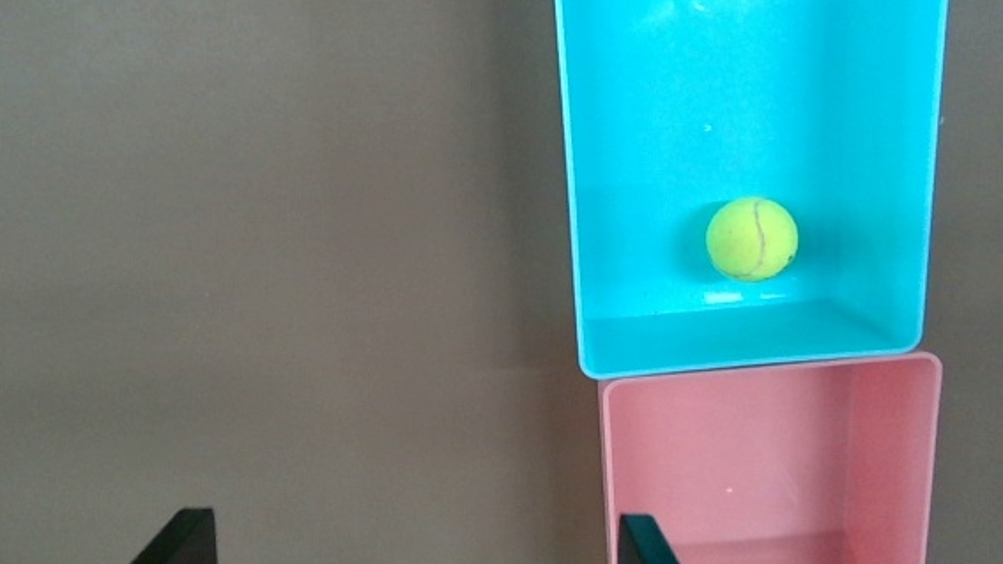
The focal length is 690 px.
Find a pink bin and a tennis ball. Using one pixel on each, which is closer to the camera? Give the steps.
Pink bin: pixel (784, 476), depth ≈ 61.4 cm
Tennis ball: pixel (752, 234), depth ≈ 49.9 cm
Depths: 49.9 < 61.4
Closer to the camera: tennis ball
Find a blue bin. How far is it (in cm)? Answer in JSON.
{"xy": [752, 13], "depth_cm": 51.6}
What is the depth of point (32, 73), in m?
0.538
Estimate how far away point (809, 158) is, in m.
0.544
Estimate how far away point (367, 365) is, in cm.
59.7
